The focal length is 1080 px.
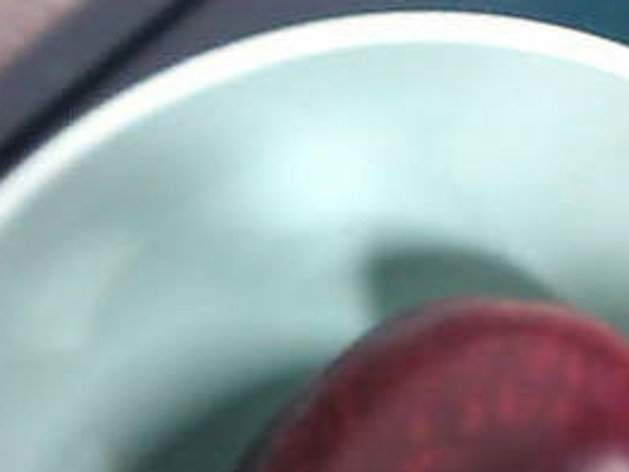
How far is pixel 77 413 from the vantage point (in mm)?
143

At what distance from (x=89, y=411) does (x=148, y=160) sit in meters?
0.04

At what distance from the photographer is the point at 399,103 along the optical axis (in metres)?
0.14

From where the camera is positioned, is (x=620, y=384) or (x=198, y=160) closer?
(x=620, y=384)

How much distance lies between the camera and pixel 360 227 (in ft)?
0.51

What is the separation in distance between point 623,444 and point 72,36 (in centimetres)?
12.1

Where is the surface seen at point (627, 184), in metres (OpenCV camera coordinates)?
(0.041, -0.007, 0.138)

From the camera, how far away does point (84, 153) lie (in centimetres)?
12.3

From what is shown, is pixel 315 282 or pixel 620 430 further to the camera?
pixel 315 282

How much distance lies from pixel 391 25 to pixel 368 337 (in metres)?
0.04

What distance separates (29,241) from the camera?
0.409 feet

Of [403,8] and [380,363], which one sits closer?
[380,363]

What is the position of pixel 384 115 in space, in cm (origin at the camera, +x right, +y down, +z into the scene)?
(0.9, -1.5, 13.8)

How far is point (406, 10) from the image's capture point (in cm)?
18.7

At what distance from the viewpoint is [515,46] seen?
0.12 meters

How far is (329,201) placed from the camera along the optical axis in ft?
0.50

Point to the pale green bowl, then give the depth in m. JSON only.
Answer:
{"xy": [98, 306], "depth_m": 0.140}
